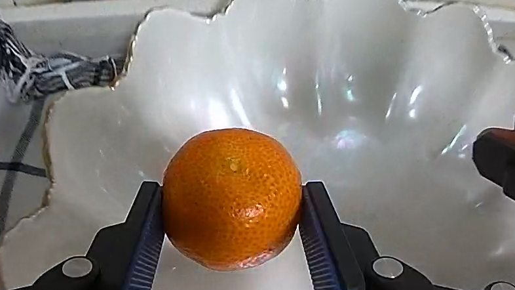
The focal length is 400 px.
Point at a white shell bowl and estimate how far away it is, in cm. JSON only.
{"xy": [367, 63], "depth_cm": 22.2}
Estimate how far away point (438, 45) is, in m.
0.21
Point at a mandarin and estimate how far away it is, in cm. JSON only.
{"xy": [231, 198], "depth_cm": 10.1}
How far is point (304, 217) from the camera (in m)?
0.11
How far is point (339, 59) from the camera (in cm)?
22.0
